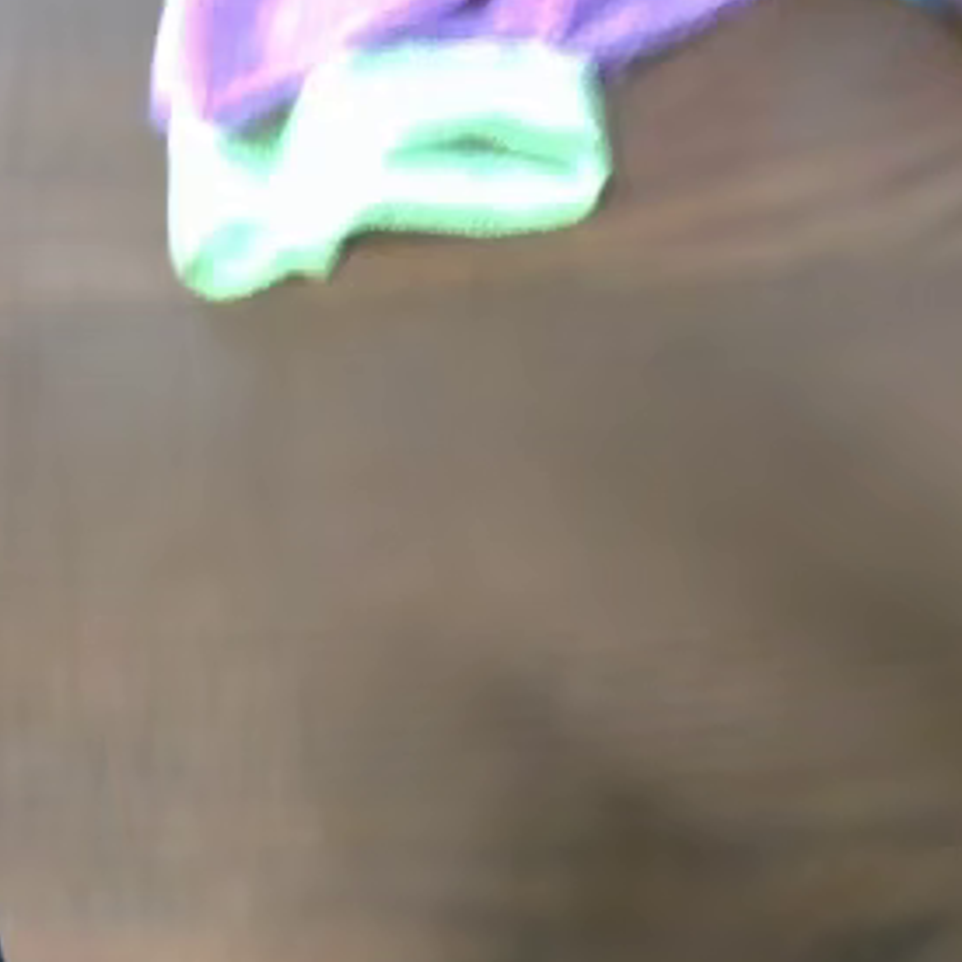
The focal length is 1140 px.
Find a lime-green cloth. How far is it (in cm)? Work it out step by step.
Position in the image: (446, 141)
Opposite edges: (171, 202), (598, 109)
Apparent size = √((598 - 171)² + (202 - 109)²) = 437 px
True size ≈ 12.1 cm
Depth = focal length · true size / apparent size = 1140 · 12.1 / 437 = 31.6 cm
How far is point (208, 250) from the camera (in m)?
0.300
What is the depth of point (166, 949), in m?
0.221
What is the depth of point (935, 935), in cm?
22.0
